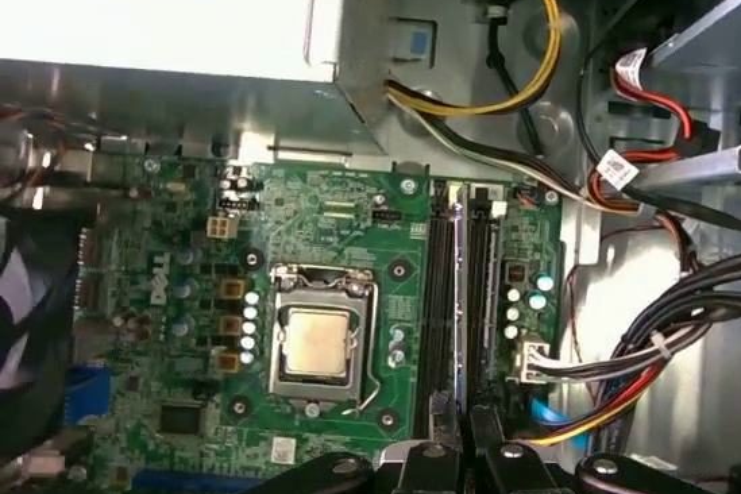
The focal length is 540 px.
The CPU socket width? 5.1 cm.
Estimate how far from the lens the CPU socket is. 26.5 cm.
